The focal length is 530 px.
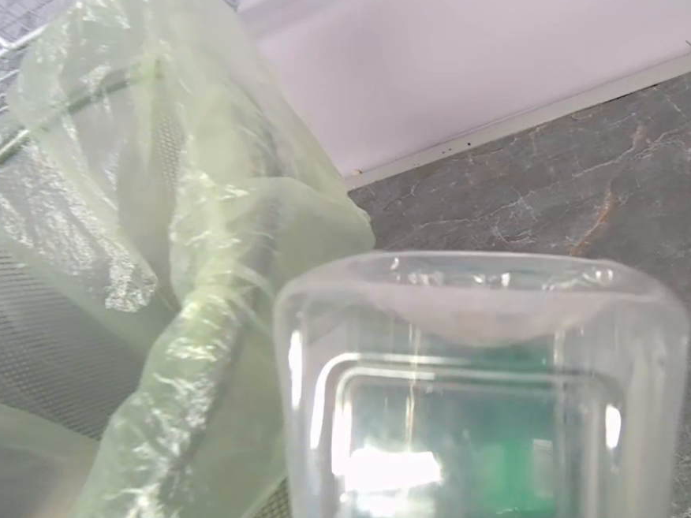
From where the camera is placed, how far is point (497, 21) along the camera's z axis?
474 millimetres

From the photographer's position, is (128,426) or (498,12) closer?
(128,426)

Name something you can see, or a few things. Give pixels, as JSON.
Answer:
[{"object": "clear plastic bottle", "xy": [480, 445]}]

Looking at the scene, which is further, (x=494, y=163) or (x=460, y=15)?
(x=494, y=163)

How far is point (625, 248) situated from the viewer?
401 mm

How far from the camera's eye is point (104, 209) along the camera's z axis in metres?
0.348

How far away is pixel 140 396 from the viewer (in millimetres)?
173

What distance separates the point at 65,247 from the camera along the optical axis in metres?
0.360

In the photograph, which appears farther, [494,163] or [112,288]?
[494,163]

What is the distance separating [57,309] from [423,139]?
0.367m

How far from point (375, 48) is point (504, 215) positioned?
0.187m

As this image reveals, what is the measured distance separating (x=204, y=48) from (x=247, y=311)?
0.122 metres

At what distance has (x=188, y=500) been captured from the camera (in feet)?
0.540

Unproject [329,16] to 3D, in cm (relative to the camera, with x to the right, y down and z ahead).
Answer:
(-0.7, -19.7, 49.1)

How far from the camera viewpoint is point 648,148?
1.410 feet

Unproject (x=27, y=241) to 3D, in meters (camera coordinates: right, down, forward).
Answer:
(-0.174, -0.008, 0.356)

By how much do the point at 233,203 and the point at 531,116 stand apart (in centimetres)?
41.5

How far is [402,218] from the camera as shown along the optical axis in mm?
552
